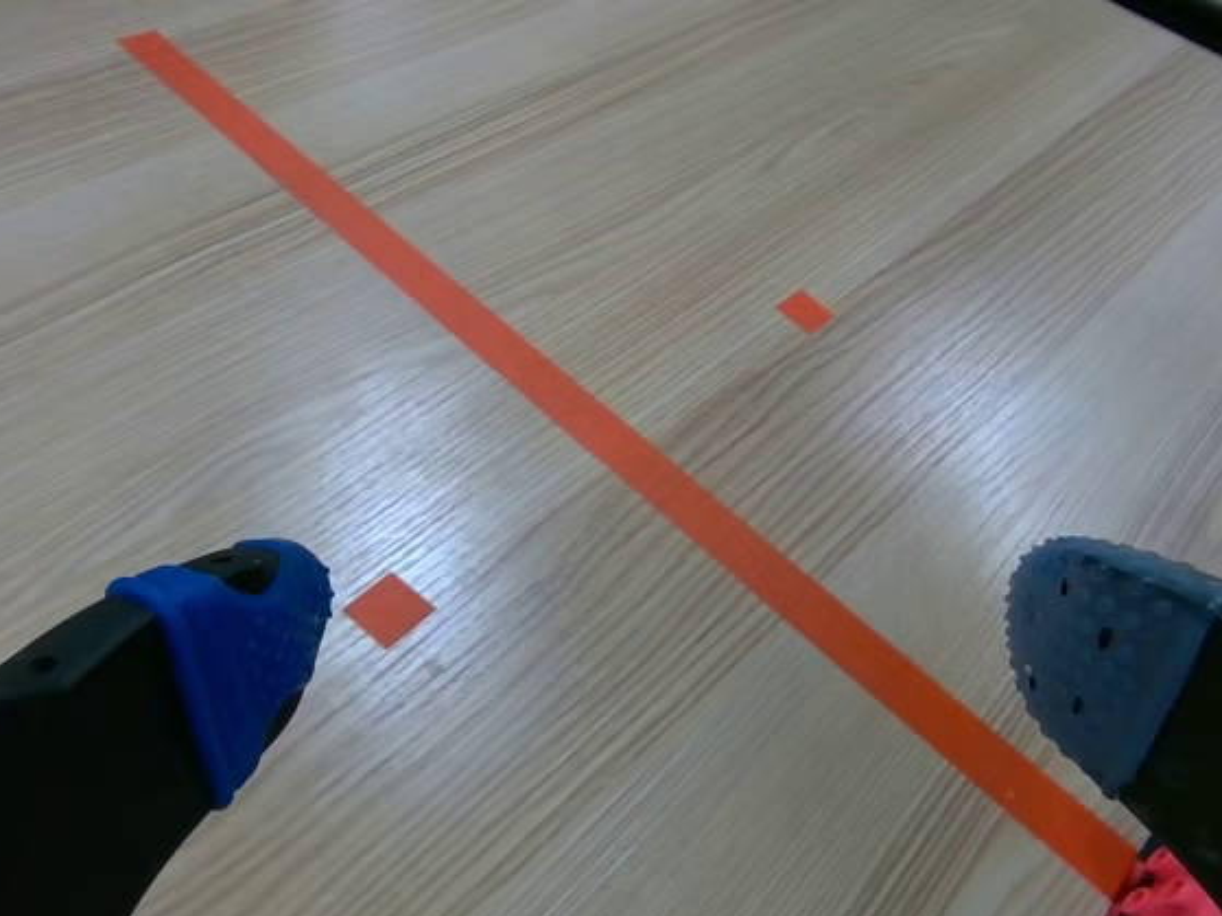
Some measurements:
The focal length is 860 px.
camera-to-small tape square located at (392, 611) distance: 262 mm
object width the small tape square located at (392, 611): 19 mm
